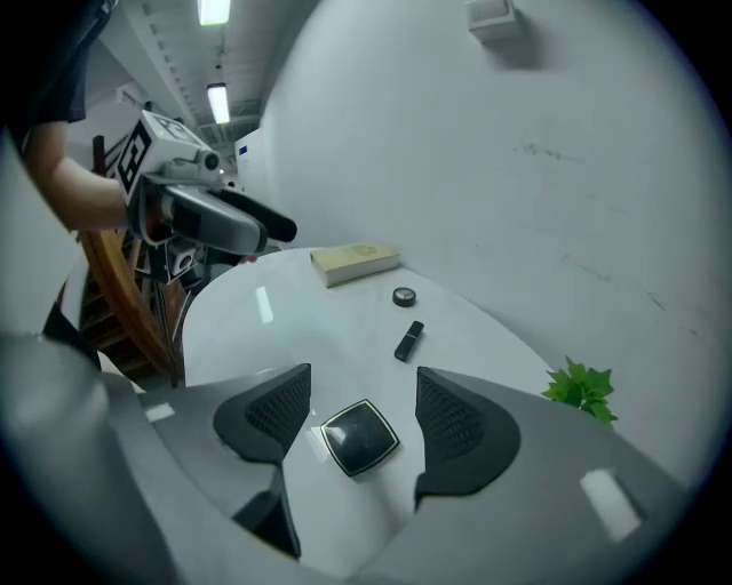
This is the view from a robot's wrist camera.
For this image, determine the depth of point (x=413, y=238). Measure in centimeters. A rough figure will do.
44 cm.
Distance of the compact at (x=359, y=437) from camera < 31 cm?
Yes.
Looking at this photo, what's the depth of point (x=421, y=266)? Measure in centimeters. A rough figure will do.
45 cm.
